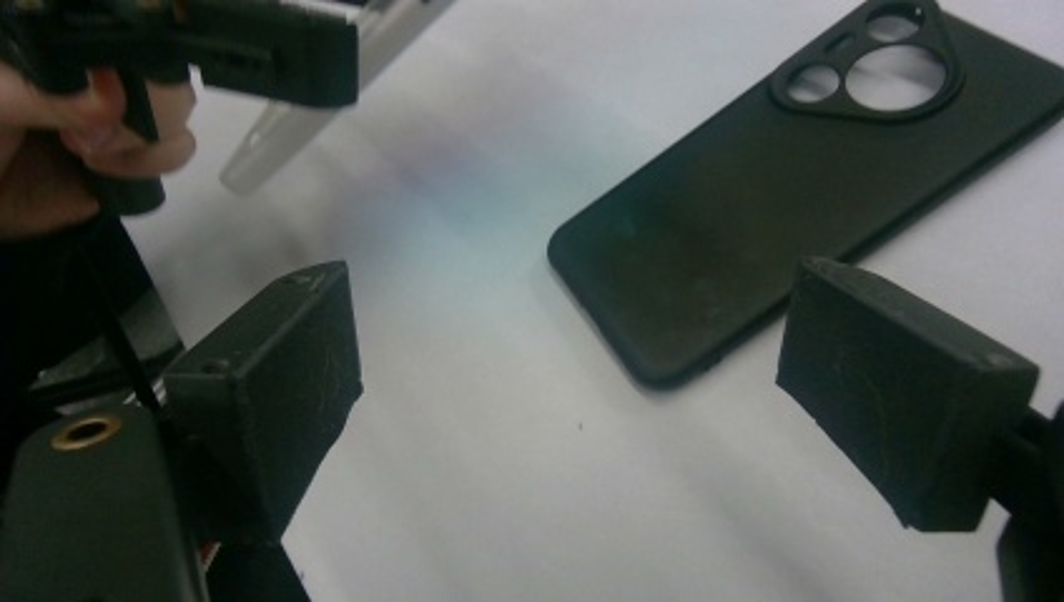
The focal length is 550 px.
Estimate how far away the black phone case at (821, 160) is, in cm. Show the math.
Physical span ≈ 16.1 cm
Edge pixels: (594, 321), (994, 38)
Apparent span = √((994 - 594)² + (321 - 38)²) = 490 px
Depth = focal length · physical span / apparent span = 550 · 16.1 / 490 = 18.1 cm
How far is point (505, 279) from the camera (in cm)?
22.2
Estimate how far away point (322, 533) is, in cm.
20.7
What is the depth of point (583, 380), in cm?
19.3
